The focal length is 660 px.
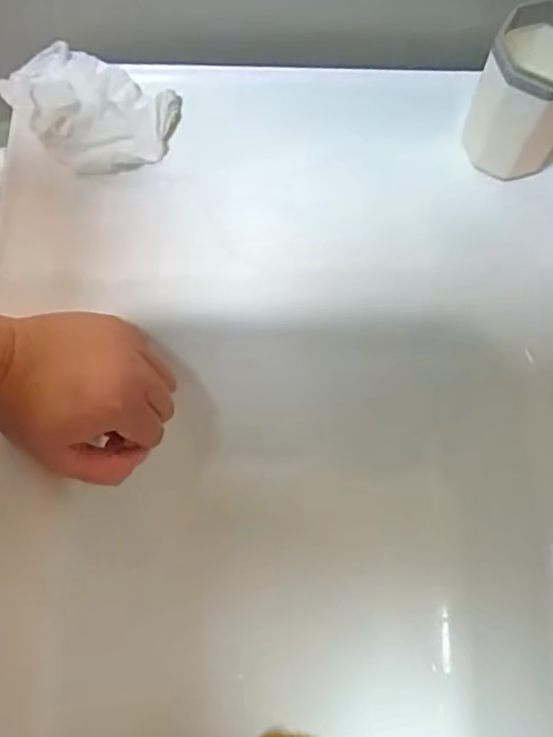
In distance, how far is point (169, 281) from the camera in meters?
0.620

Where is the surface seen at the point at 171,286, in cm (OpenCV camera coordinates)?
(-9.9, -7.8, 62.2)

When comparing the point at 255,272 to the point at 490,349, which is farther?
the point at 255,272

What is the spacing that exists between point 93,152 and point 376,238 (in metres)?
0.248

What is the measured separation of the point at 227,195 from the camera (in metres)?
0.582

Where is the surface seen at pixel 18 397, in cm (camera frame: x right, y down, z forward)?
(-15.4, 1.7, 39.7)

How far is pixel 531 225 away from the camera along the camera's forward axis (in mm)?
517

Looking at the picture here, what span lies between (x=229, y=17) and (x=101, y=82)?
116 mm

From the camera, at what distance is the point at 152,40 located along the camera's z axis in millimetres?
531

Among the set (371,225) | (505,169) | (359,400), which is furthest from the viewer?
(371,225)

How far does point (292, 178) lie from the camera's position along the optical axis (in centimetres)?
56.8

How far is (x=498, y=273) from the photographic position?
552mm

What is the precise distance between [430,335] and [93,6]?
1.196 feet

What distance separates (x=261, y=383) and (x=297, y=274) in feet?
0.472

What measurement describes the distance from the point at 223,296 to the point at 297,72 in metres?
0.212

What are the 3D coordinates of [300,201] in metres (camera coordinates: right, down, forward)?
(0.021, -0.149, 0.578)

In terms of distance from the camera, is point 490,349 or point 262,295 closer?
point 490,349

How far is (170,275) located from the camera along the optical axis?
0.619 metres

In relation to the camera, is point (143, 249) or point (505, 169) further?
point (143, 249)

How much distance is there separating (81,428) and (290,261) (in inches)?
10.86

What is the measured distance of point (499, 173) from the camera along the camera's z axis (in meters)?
0.466

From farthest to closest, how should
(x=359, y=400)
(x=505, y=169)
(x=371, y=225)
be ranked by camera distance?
(x=371, y=225), (x=359, y=400), (x=505, y=169)

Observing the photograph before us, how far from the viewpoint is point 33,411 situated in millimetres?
398
